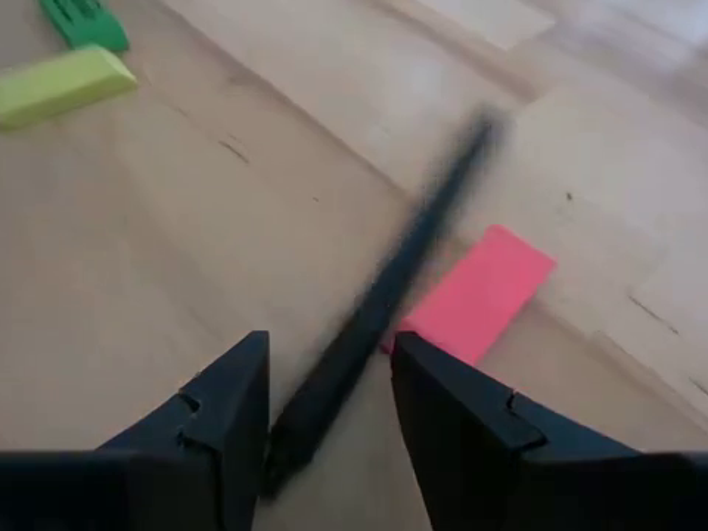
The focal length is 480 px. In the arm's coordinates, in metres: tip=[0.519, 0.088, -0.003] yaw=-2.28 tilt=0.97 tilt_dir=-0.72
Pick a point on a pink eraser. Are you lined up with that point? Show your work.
Pink eraser: pixel (481, 295)
Going straight down, the gripper lands at: (336, 357)
Error right in the image ≈ 0.037 m
Error up in the image ≈ 0.016 m
Image right, in the arm's axes = (cos(yaw), sin(yaw)) = (cos(-2.28), sin(-2.28)) = (-0.651, -0.759)
Image up, in the arm's axes = (-sin(yaw), cos(yaw)) = (0.759, -0.651)
Move = error right × image right + error up × image up = 0.037 × (-0.651, -0.759) + 0.016 × (0.759, -0.651) = (-0.012, -0.038) m
New position = tip + move = (0.519, 0.088) + (-0.012, -0.038) = (0.507, 0.050) m
Distance to move = √((-0.012)² + (-0.038)²) = 0.040 m
Lined up (within 0.02 m)? 0.040 ≥ 0.02, so no
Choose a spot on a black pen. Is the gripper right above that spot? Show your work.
Black pen: pixel (397, 280)
Going straight down, the gripper lands at: (336, 357)
Error right in the image ≈ 0.017 m
Error up in the image ≈ 0.023 m
Image right, in the arm's axes = (cos(yaw), sin(yaw)) = (cos(-2.28), sin(-2.28)) = (-0.651, -0.759)
Image up, in the arm's axes = (-sin(yaw), cos(yaw)) = (0.759, -0.651)
Move = error right × image right + error up × image up = 0.017 × (-0.651, -0.759) + 0.023 × (0.759, -0.651) = (0.006, -0.028) m
New position = tip + move = (0.519, 0.088) + (0.006, -0.028) = (0.525, 0.060) m
Distance to move = √(0.006² + (-0.028)²) = 0.029 m
Lined up (within 0.02 m)? 0.029 ≥ 0.02, so no
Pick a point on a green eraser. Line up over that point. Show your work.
Green eraser: pixel (87, 22)
Going straight down, the gripper lands at: (336, 357)
Error right in the image ≈ -0.089 m
Error up in the image ≈ 0.134 m
Image right, in the arm's axes = (cos(yaw), sin(yaw)) = (cos(-2.28), sin(-2.28)) = (-0.651, -0.759)
Image up, in the arm's axes = (-sin(yaw), cos(yaw)) = (0.759, -0.651)
Move = error right × image right + error up × image up = -0.089 × (-0.651, -0.759) + 0.134 × (0.759, -0.651) = (0.160, -0.020) m
New position = tip + move = (0.519, 0.088) + (0.160, -0.020) = (0.679, 0.068) m
Distance to move = √(0.160² + (-0.020)²) = 0.161 m
Lined up to begin with (within 0.02 m)? 0.161 ≥ 0.02, so no
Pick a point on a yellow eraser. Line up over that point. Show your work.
Yellow eraser: pixel (52, 84)
Going straight down, the gripper lands at: (336, 357)
Error right in the image ≈ -0.091 m
Error up in the image ≈ 0.095 m
Image right, in the arm's axes = (cos(yaw), sin(yaw)) = (cos(-2.28), sin(-2.28)) = (-0.651, -0.759)
Image up, in the arm's axes = (-sin(yaw), cos(yaw)) = (0.759, -0.651)
Move = error right × image right + error up × image up = -0.091 × (-0.651, -0.759) + 0.095 × (0.759, -0.651) = (0.131, 0.007) m
New position = tip + move = (0.519, 0.088) + (0.131, 0.007) = (0.650, 0.095) m
Distance to move = √(0.131² + 0.007²) = 0.131 m
Lined up to begin with (within 0.02 m)? 0.131 ≥ 0.02, so no
